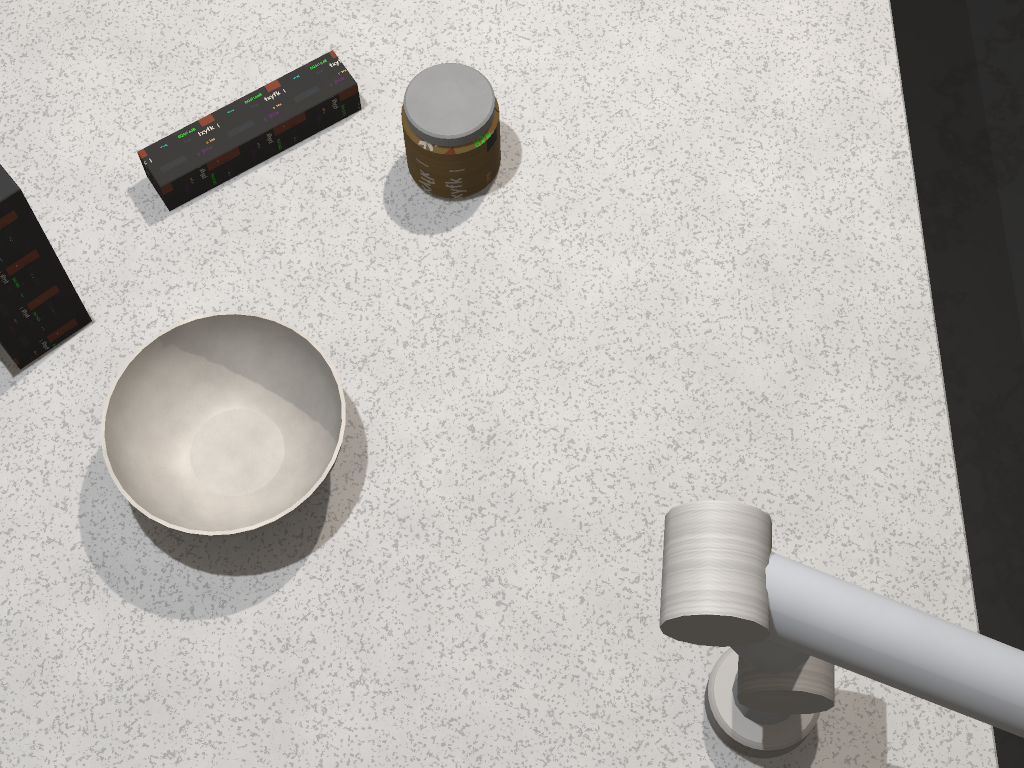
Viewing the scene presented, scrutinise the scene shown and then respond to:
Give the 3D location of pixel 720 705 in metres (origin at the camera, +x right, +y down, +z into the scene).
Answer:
(0.151, 0.233, 1.167)

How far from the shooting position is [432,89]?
1.328 m

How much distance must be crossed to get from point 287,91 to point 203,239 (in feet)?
0.485

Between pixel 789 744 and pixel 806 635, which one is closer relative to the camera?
pixel 806 635

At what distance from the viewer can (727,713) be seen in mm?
1165

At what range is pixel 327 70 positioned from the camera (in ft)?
4.604

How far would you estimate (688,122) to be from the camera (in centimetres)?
142.3

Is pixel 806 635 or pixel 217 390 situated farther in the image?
pixel 217 390

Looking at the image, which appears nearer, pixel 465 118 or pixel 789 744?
pixel 789 744

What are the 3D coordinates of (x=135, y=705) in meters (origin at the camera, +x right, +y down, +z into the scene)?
(-0.282, 0.241, 1.208)

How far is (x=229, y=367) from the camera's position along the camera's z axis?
1.304m

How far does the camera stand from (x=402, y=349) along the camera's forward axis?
1.332 m

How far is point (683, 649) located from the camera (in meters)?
1.221

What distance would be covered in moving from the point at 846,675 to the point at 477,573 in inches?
11.41

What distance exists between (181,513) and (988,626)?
3.604 feet

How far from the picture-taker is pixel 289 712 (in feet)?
3.952

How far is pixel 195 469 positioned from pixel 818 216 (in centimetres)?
56.5
